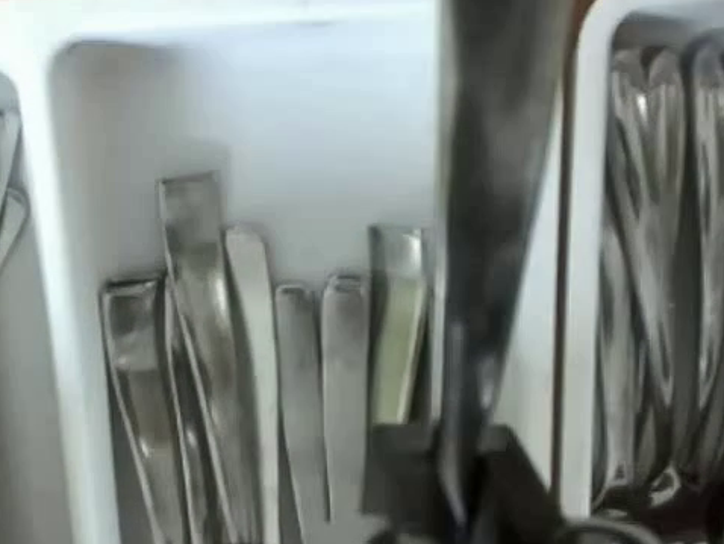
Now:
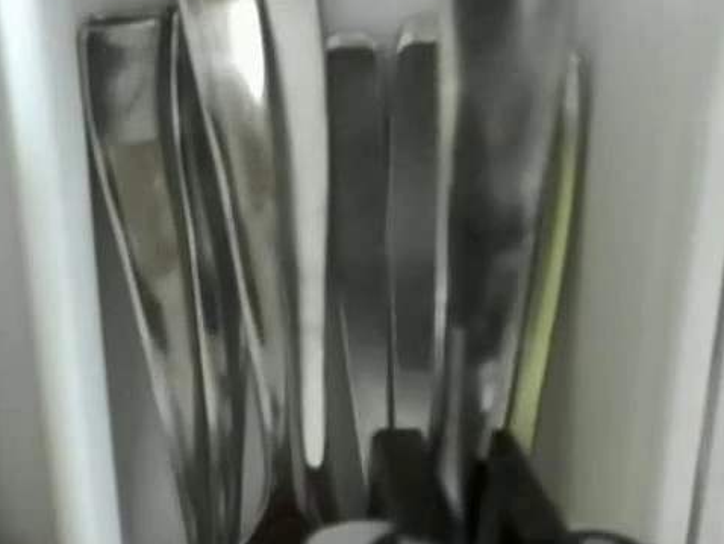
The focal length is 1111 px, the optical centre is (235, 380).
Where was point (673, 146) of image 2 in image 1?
[511, 364]
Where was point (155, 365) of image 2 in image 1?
[154, 520]
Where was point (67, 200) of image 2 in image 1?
[91, 406]
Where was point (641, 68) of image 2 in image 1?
hidden
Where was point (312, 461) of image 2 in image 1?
out of view
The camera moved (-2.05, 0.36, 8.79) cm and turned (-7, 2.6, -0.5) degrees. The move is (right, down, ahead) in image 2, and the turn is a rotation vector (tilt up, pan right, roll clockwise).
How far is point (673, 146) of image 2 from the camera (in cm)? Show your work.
In image 1: (511, 364)
Lens distortion: small
With the camera's turn undone = (511, 364) rotated by (7, -2.6, 0.5) degrees = (461, 230)
Disparity in x = 461 − 673 = -212 px
Pixels from centre = 461 − 235 = 226 px
Depth = (focal length × move right − pixels from centre × move ahead) ÷ disparity = (1111 × (-2.05) − 226 × 8.79) ÷ (-212) = (-2277.55 − 1986.54) ÷ (-212) = -4264.09 ÷ (-212) = 20.1 cm
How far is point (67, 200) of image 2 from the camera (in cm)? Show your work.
In image 1: (91, 406)
Lens distortion: small
With the camera's turn undone = (91, 406) rotated by (7, -2.6, 0.5) degrees = (39, 268)
Disparity in y = 268 − 200 = 68 px
Pixels from centre = 268 − 380 = -112 px
Depth = (focal length × move down − pixels from centre × move ahead) ÷ disparity = (1111 × 0.36 − (-112) × 8.79) ÷ 68 = (399.96 − (-984.48)) ÷ 68 = 1384.44 ÷ 68 = 20.4 cm
